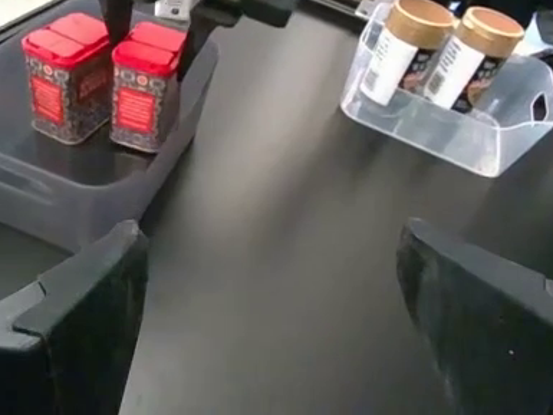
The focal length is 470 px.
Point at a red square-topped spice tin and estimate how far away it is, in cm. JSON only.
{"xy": [69, 50], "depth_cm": 33.7}
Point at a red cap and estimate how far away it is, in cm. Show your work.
Position in the image: (135, 56)
Opposite edges: (113, 49), (176, 67)
Span in pixels = √((176 − 113)² + (67 − 49)²) = 66 px
True span ≈ 4.6 cm
Distance from the camera = focal length × true span / span in pixels = 470 × 4.6 / 66 = 32.8 cm
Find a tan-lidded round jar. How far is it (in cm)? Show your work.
Position in the image: (420, 20)
Opposite edges: (379, 102), (430, 0)
Span in pixels = √((430 − 379)² + (102 − 0)²) = 114 px
True span ≈ 10.9 cm
Distance from the camera = focal length × true span / span in pixels = 470 × 10.9 / 114 = 44.9 cm
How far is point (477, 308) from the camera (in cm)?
7.6
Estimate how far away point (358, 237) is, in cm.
38.6
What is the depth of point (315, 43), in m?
0.62
